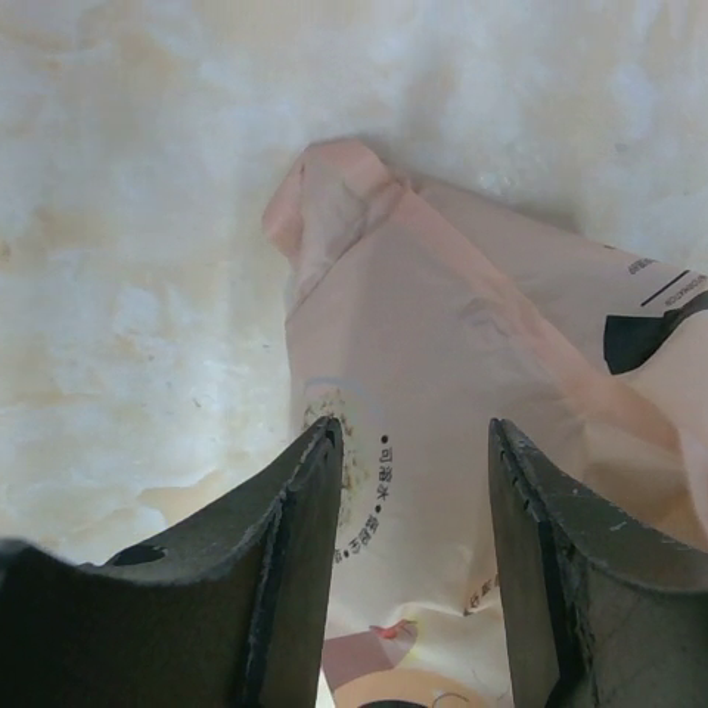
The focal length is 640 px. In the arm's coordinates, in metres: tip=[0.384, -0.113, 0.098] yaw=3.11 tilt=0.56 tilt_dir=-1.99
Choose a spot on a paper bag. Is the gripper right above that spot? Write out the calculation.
Paper bag: pixel (471, 317)
Spot straight below the gripper: (394, 395)
Gap right in the picture ≈ 0.021 m
Gap up in the picture ≈ 0.020 m
Picture right, in the arm's axes = (cos(yaw), sin(yaw)) = (cos(3.11), sin(3.11)) = (-1.000, 0.032)
Picture up, in the arm's axes = (-sin(yaw), cos(yaw)) = (-0.032, -1.000)
Move = gap right × picture right + gap up × picture up = 0.021 × (-1.000, 0.032) + 0.020 × (-0.032, -1.000) = (-0.022, -0.019) m
New position = tip + move = (0.384, -0.113) + (-0.022, -0.019) = (0.362, -0.132) m
Length of the move = √((-0.022)² + (-0.019)²) = 0.029 m
Lined up (within 0.02 m)? 0.029 ≥ 0.02, so no
